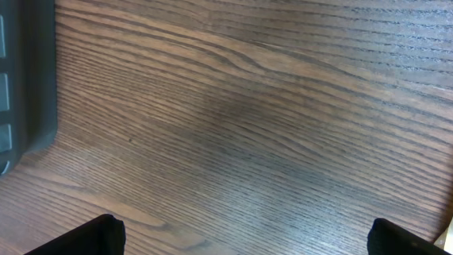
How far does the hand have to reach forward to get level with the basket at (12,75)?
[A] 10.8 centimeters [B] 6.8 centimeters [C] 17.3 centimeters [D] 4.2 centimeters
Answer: [A]
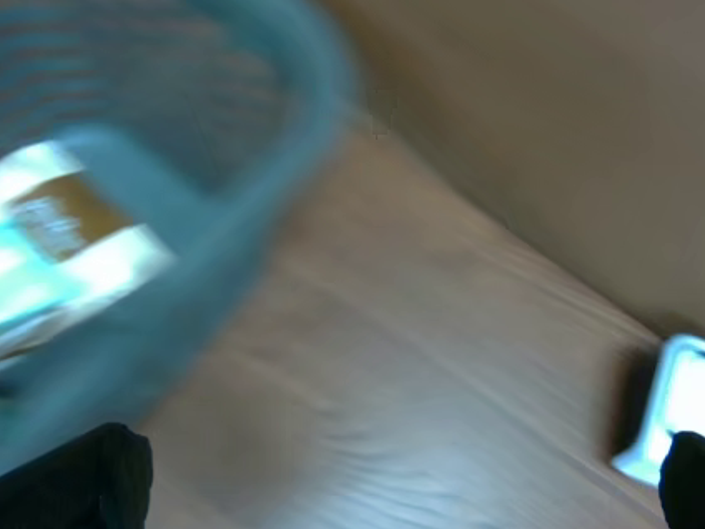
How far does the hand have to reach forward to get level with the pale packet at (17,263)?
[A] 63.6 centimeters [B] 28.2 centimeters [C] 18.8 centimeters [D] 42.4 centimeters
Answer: [B]
